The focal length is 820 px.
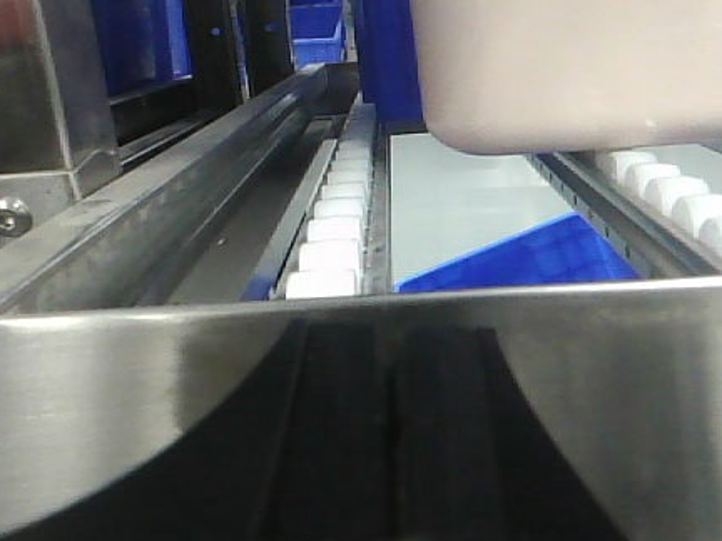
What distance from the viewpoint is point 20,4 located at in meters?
0.262

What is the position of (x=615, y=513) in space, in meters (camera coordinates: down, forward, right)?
(0.053, 0.188, 0.056)

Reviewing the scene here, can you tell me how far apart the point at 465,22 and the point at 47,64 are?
210mm

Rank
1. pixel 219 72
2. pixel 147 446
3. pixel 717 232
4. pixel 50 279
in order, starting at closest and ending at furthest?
pixel 147 446
pixel 50 279
pixel 717 232
pixel 219 72

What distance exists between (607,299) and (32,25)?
0.202 m

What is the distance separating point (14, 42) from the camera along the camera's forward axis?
0.878 feet

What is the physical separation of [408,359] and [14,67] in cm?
22.3

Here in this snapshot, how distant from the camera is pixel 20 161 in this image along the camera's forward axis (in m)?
0.286

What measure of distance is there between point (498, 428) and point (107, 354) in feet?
0.363

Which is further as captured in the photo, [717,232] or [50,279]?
[717,232]

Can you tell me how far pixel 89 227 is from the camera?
0.934ft

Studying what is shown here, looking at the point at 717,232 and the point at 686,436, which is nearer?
the point at 686,436

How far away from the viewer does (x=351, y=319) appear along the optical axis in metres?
0.171

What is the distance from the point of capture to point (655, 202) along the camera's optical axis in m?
0.395

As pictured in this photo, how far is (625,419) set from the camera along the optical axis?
0.182m

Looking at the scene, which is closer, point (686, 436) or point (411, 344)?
point (411, 344)

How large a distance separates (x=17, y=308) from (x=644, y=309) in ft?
0.473

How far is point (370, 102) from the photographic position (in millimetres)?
770

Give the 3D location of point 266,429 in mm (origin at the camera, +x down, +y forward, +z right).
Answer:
(16, 84, -9)

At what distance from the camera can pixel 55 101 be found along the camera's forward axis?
278 mm

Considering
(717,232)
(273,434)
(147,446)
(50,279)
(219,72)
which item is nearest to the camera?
(273,434)

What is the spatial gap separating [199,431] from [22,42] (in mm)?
224

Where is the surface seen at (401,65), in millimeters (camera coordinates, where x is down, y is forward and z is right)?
(-180, 713, 36)
